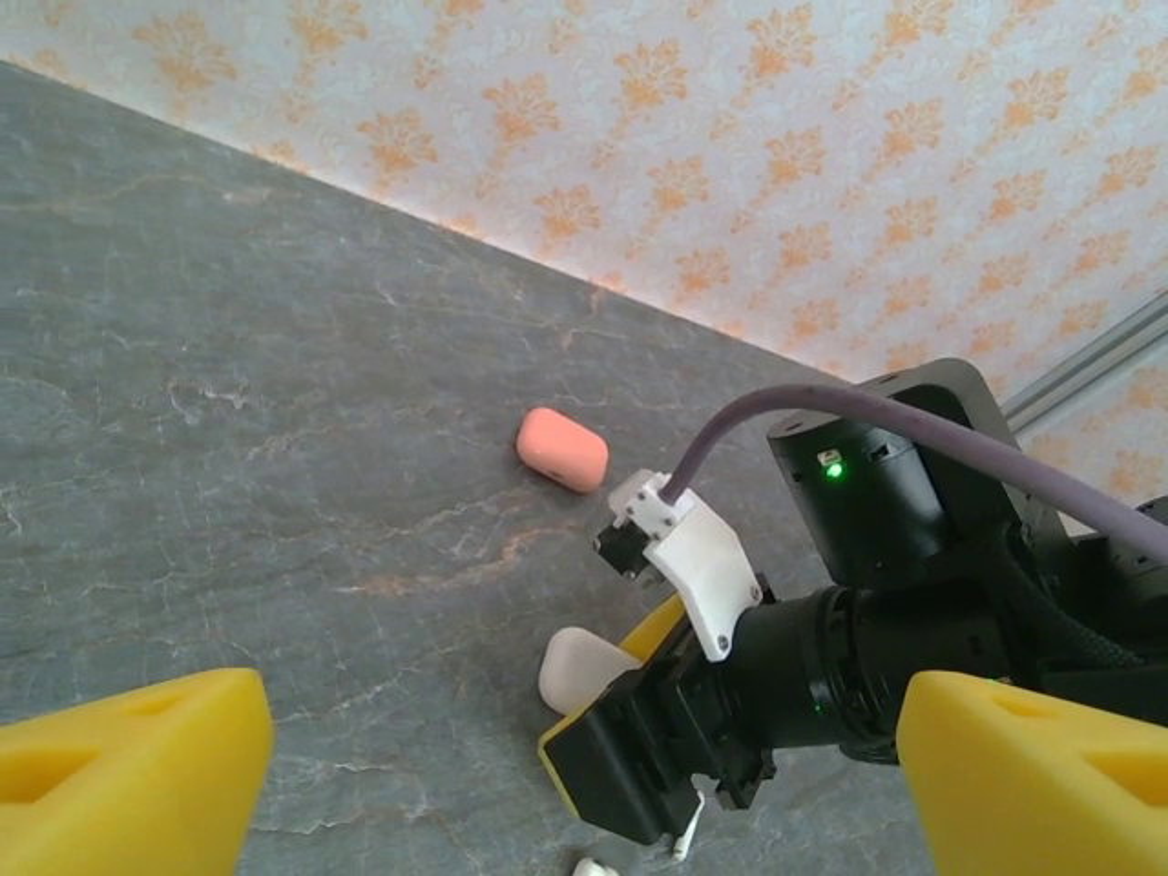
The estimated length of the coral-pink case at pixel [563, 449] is 6 cm.
